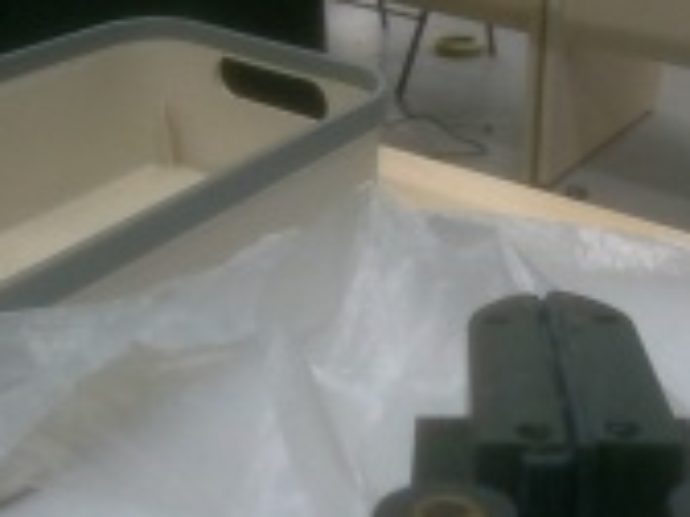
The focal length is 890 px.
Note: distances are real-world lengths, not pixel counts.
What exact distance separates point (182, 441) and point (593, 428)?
29.5 centimetres

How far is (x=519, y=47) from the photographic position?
2.61 m

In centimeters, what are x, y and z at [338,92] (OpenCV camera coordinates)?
(-0.1, -8.4, 46.3)

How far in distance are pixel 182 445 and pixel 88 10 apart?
913mm

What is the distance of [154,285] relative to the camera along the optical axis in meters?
0.34

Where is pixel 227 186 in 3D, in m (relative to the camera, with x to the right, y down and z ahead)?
(-0.044, -0.027, 0.356)

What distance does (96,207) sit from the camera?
0.52 meters

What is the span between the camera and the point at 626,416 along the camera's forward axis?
80 mm

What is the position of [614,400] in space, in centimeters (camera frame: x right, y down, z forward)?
(2.6, 1.4, 8.4)

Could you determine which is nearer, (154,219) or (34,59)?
(154,219)

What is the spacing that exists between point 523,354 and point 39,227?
1.473 ft

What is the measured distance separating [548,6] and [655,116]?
632mm

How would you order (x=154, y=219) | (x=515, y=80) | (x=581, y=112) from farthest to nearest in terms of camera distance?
1. (x=515, y=80)
2. (x=581, y=112)
3. (x=154, y=219)

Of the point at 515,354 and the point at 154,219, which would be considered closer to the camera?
the point at 515,354

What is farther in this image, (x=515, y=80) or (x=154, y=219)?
(x=515, y=80)

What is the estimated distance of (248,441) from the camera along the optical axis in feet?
1.16

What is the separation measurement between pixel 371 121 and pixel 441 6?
1643mm

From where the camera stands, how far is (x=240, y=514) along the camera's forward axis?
0.32 metres

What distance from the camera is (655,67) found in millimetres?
2207

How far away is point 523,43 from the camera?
2.61 metres

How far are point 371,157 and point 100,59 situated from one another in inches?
7.05

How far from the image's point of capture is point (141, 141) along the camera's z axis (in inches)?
21.80

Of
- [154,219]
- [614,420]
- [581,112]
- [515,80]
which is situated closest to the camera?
[614,420]
